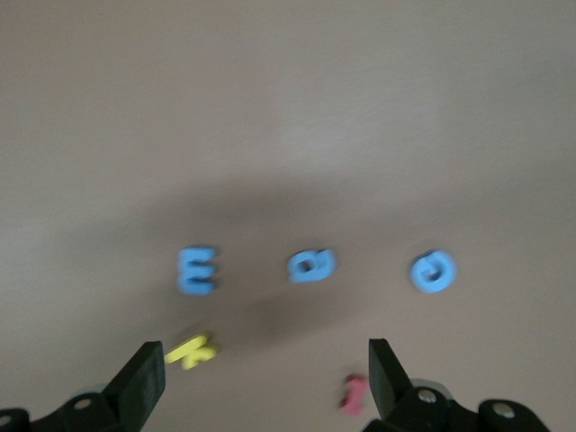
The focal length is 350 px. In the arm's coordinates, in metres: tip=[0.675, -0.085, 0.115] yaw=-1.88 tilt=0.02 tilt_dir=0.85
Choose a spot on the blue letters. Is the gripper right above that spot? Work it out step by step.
Blue letters: pixel (310, 266)
Going straight down, the gripper lands at: (278, 274)
Error right in the picture ≈ 0.026 m
Error up in the picture ≈ 0.007 m
Picture right, in the arm's axes = (cos(yaw), sin(yaw)) = (cos(-1.88), sin(-1.88)) = (-0.304, -0.953)
Picture up, in the arm's axes = (-sin(yaw), cos(yaw)) = (0.953, -0.304)
Move = error right * picture right + error up * picture up = 0.026 * (-0.304, -0.953) + 0.007 * (0.953, -0.304) = (-0.001, -0.027) m
Goal = tip + move = (0.675, -0.085) + (-0.001, -0.027) = (0.674, -0.112) m
Distance to move = sqrt((-0.001)^2 + (-0.027)^2) = 0.027 m
Lined up (within 0.02 m)? 0.027 >= 0.02, so no
